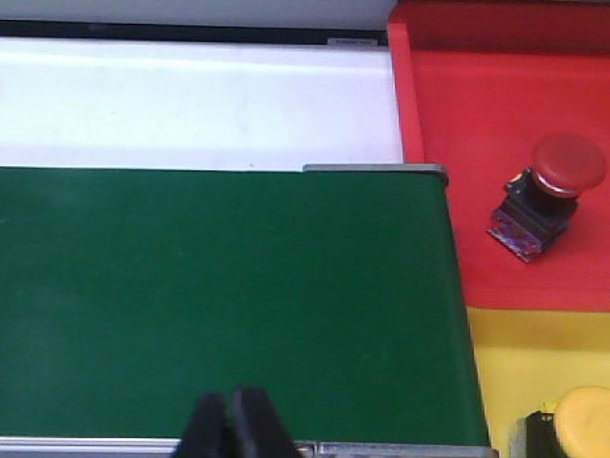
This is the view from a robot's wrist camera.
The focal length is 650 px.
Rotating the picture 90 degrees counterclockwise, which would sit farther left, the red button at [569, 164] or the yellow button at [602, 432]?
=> the red button
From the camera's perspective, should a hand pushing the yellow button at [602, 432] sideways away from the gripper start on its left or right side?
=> left
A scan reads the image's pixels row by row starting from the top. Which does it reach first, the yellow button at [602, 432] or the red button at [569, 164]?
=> the red button
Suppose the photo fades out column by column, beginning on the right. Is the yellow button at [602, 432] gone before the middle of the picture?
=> yes
